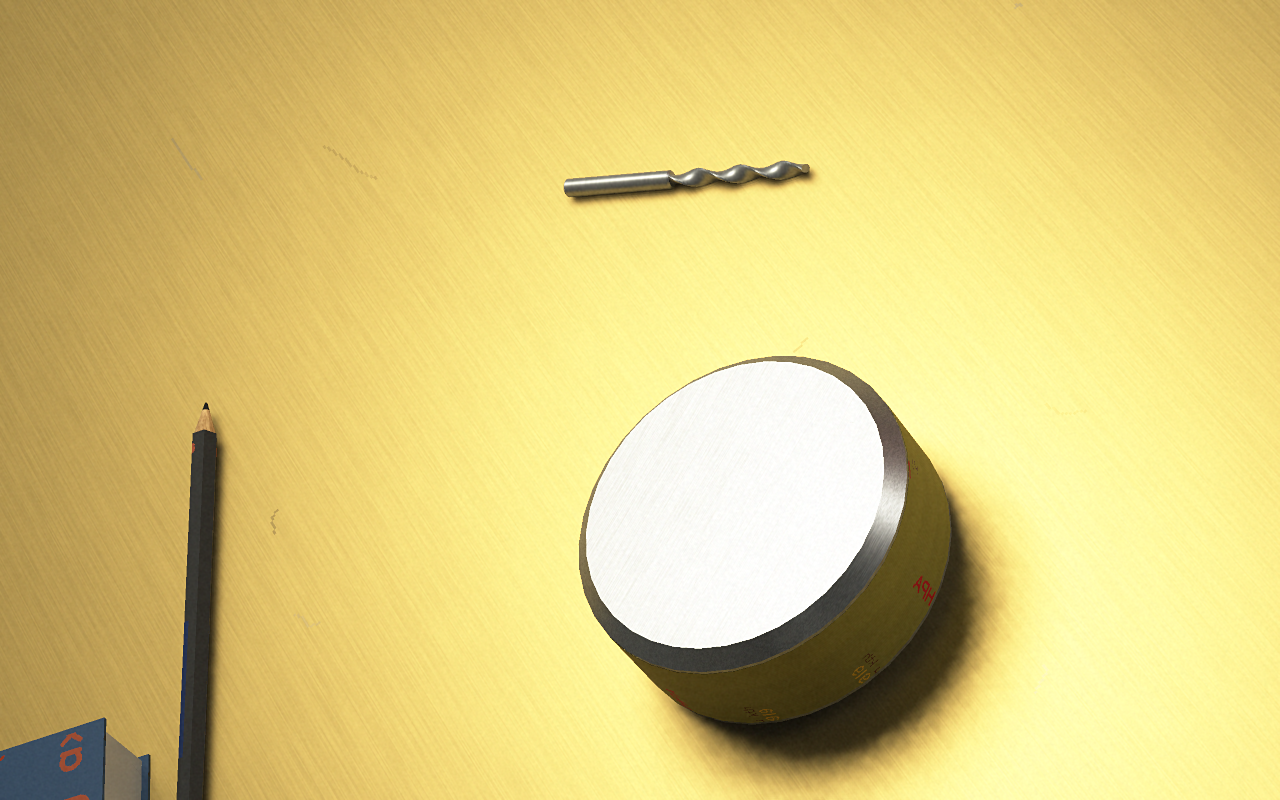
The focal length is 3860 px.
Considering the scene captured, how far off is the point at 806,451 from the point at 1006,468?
0.051 meters

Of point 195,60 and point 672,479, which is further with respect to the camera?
point 195,60

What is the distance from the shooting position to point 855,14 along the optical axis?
1.016 meters

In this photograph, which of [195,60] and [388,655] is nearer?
[388,655]

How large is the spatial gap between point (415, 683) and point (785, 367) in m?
0.129

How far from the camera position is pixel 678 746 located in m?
0.918

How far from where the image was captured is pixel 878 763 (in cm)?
88.9

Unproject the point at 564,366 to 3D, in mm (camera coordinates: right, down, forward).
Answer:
(-20, -9, 997)

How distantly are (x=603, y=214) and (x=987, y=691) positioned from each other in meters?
0.198

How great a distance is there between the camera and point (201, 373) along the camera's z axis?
105.6cm

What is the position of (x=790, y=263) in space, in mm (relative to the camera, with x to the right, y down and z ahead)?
(38, -35, 981)

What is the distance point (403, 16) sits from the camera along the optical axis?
1.094 meters

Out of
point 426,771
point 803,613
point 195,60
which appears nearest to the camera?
point 803,613

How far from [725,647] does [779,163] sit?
163 mm

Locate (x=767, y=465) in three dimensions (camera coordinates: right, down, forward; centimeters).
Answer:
(3.0, 1.5, 90.4)

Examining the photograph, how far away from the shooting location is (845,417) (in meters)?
0.901

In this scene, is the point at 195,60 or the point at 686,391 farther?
the point at 195,60

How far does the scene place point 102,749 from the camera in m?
0.970

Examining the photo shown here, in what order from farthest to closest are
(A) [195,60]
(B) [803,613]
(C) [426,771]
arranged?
1. (A) [195,60]
2. (C) [426,771]
3. (B) [803,613]

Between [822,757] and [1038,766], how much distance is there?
0.055 metres

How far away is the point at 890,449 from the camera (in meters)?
0.892

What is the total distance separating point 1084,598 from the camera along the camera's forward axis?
888 millimetres

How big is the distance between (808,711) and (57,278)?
1.012 feet
